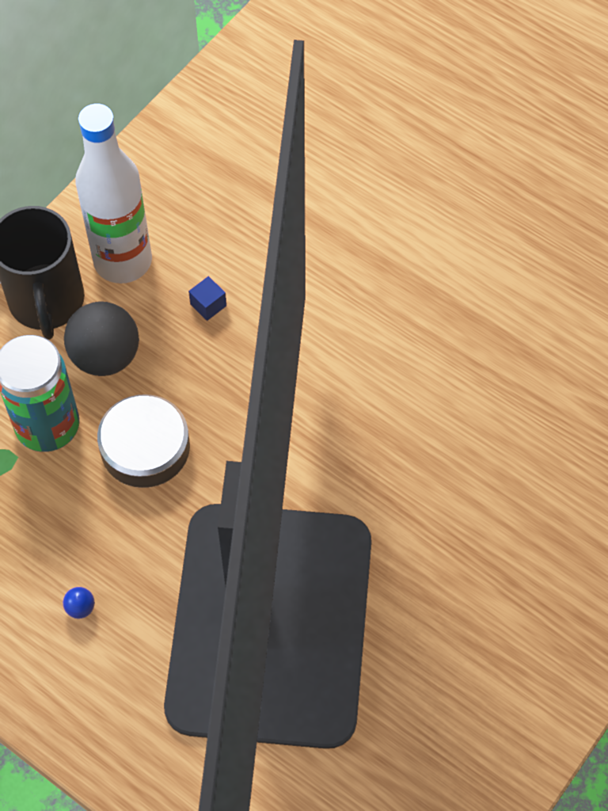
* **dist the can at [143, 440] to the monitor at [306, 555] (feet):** 0.6
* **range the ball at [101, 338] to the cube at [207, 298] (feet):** 0.4
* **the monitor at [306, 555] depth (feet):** 4.9
